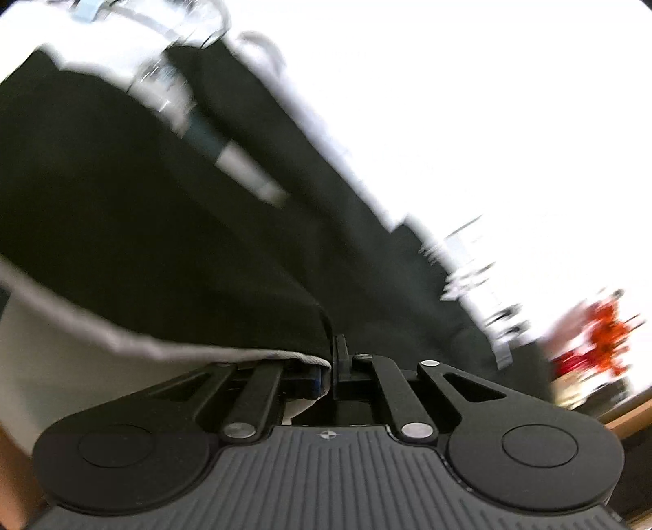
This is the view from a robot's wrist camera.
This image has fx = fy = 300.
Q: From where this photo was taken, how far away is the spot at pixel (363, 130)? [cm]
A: roughly 53.1 cm
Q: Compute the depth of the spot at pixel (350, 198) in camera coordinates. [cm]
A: roughly 45.3 cm
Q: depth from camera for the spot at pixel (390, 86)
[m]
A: roughly 0.469 m
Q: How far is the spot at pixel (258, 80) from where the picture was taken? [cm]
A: roughly 40.8 cm
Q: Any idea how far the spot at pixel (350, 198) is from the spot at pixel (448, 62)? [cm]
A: roughly 31.6 cm
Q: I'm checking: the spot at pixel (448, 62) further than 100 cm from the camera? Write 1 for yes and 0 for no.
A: 0
